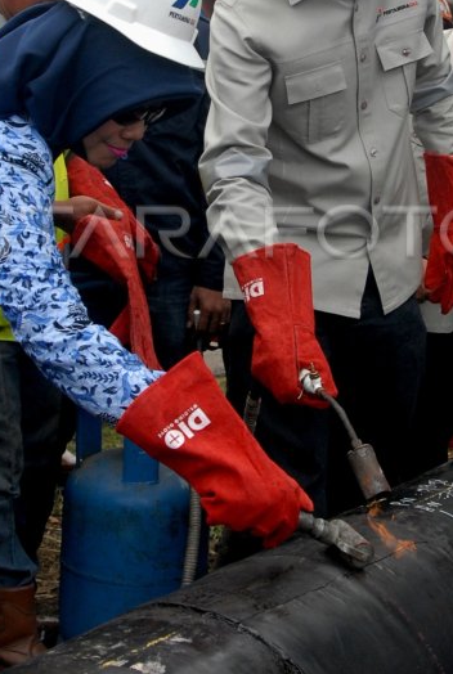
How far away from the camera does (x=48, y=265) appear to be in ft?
7.83

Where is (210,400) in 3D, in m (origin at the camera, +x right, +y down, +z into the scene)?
(-0.03, 0.11, 2.34)

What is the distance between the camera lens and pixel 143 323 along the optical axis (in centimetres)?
322

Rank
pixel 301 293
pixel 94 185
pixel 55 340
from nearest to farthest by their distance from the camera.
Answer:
pixel 55 340 → pixel 301 293 → pixel 94 185

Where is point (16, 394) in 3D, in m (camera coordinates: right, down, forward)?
(-0.54, 0.15, 3.54)

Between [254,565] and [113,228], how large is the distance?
126 centimetres

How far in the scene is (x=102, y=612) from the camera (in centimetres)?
336

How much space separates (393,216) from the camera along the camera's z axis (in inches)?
145

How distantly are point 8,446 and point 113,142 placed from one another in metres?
1.17

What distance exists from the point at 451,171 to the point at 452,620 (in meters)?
1.69

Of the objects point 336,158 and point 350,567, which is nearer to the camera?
point 350,567

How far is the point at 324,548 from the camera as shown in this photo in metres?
2.62

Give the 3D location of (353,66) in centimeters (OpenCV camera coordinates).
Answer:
(33, -71, 355)

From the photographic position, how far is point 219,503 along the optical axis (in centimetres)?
236

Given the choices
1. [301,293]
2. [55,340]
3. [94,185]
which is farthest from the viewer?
[94,185]

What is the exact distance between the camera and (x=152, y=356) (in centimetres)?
323

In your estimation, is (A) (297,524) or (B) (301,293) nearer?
(A) (297,524)

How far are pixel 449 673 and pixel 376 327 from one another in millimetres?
1318

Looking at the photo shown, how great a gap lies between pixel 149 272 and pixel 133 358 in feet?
4.85

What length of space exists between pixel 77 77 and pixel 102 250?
1008 mm

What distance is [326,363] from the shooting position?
10.0 feet

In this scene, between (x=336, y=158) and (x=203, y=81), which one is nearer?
(x=336, y=158)

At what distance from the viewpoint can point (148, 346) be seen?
127 inches
